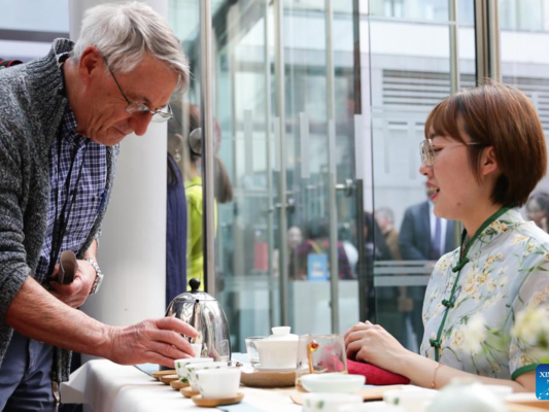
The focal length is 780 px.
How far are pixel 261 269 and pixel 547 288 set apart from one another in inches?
136

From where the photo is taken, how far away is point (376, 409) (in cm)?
93

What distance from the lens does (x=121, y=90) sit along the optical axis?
6.24 ft

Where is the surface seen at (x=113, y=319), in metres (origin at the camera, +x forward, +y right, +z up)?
(2.79, -0.58, -0.41)

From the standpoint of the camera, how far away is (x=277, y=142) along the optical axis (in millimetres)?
4797

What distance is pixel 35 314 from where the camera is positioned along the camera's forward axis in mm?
1660

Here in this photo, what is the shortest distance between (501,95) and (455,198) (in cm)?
26

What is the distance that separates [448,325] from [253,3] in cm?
372

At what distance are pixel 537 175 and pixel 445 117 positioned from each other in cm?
25

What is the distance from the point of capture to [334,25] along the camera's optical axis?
4.51 metres

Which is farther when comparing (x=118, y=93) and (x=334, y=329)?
(x=334, y=329)

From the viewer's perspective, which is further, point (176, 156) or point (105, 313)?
point (176, 156)

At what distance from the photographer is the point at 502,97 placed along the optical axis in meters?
1.76

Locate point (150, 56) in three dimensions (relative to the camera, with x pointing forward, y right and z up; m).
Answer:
(1.88, -0.30, 0.36)

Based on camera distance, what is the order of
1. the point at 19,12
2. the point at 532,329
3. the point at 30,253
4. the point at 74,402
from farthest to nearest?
the point at 19,12, the point at 74,402, the point at 30,253, the point at 532,329

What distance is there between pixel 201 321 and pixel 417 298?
7.29 ft

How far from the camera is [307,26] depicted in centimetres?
476

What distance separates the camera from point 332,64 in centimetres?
456

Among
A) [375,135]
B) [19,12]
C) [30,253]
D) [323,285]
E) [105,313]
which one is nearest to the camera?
[30,253]

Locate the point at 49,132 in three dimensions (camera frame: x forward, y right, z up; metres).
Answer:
(1.84, -0.53, 0.17)

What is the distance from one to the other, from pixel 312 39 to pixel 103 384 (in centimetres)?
328

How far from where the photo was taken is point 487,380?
59.3 inches
